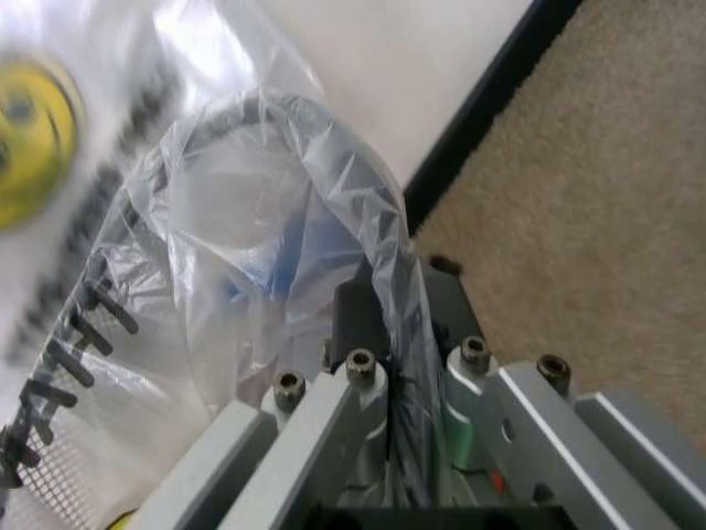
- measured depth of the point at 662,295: 28 cm
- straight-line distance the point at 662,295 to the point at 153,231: 36 cm
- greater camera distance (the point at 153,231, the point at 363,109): the point at 363,109
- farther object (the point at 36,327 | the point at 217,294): the point at 36,327
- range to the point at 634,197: 31 cm
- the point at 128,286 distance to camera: 19 cm
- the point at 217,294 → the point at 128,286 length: 6 cm
